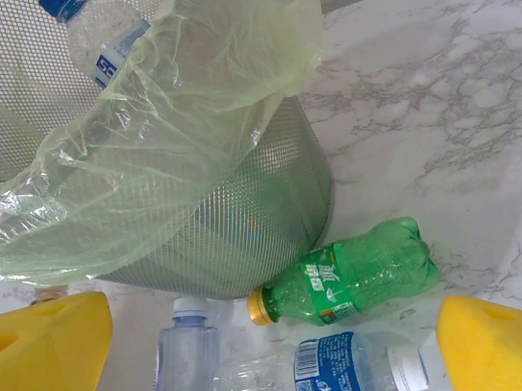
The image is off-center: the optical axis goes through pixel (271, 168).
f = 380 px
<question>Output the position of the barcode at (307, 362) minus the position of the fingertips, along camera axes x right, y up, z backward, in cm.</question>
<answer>[2.5, -10.6, -18.2]</answer>
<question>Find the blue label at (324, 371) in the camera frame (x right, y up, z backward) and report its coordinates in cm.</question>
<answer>[3.7, -14.4, -26.6]</answer>
